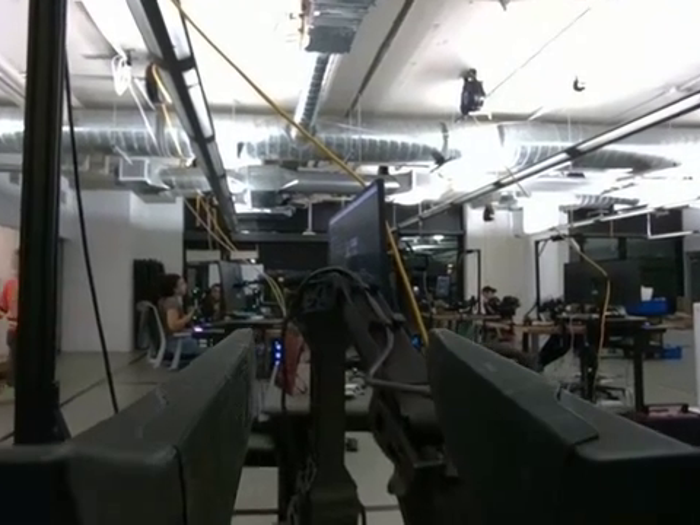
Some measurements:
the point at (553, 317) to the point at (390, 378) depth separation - 4.51 metres
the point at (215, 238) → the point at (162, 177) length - 0.93 metres
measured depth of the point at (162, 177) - 5.09 metres
